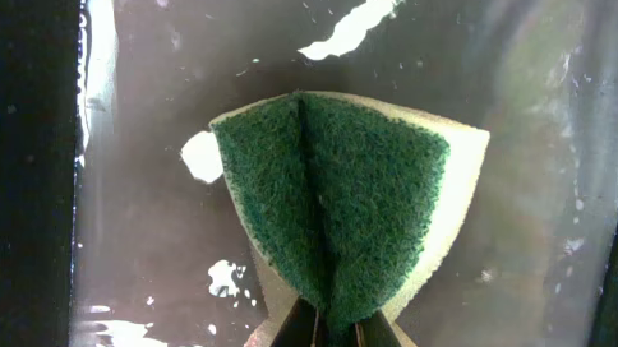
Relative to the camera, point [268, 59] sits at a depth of 121 mm.
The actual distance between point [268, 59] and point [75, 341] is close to 107 mm.
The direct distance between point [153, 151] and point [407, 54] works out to 81 mm.
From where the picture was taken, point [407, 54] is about 122 mm away.
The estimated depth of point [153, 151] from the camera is 126 mm.
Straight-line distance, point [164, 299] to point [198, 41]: 80 mm.
